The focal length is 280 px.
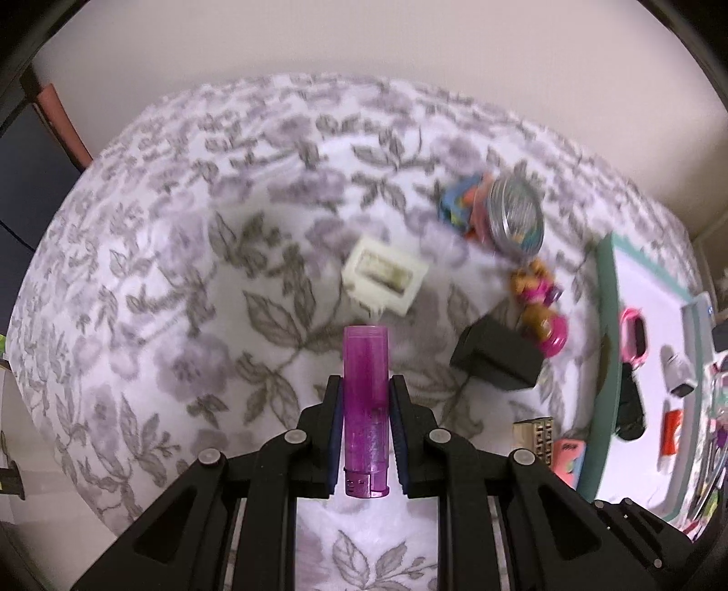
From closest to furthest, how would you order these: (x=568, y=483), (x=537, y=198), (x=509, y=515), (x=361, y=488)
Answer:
(x=509, y=515), (x=361, y=488), (x=568, y=483), (x=537, y=198)

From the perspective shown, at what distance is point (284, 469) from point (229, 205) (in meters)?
0.252

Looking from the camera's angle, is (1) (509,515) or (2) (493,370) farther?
(2) (493,370)

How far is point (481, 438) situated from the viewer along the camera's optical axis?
16.9cm

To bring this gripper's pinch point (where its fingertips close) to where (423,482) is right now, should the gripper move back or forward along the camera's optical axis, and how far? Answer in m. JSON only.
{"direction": "back", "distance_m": 0.064}

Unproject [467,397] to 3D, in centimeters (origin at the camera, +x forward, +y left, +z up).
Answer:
(17.9, -7.3, -5.9)

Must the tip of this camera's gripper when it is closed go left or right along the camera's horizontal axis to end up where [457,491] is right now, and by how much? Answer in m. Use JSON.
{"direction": "right", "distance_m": 0.024}

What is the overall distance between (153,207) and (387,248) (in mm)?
286

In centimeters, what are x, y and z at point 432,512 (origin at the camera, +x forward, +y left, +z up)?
(15.1, -4.8, -13.7)

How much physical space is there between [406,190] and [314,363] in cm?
17.5

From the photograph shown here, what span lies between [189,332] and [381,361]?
0.167m

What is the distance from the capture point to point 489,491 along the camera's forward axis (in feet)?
0.211

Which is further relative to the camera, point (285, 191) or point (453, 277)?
point (285, 191)

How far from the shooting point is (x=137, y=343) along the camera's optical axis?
7.48 inches

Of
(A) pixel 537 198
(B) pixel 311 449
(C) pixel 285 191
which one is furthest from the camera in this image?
(C) pixel 285 191

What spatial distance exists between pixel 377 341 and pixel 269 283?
12.4cm

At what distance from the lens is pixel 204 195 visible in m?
0.246

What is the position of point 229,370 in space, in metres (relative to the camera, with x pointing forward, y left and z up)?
(0.185, 0.097, -0.042)

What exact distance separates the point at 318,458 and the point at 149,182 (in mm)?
398

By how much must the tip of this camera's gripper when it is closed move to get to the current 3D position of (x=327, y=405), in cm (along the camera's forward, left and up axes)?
(-3.2, 1.3, 0.1)

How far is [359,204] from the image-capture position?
23.5 centimetres

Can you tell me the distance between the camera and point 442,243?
0.725ft

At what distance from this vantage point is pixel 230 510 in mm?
60

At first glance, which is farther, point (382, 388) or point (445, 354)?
point (445, 354)

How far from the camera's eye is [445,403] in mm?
178

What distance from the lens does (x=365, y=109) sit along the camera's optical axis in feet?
0.964

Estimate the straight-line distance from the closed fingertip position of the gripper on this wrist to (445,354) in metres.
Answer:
0.084
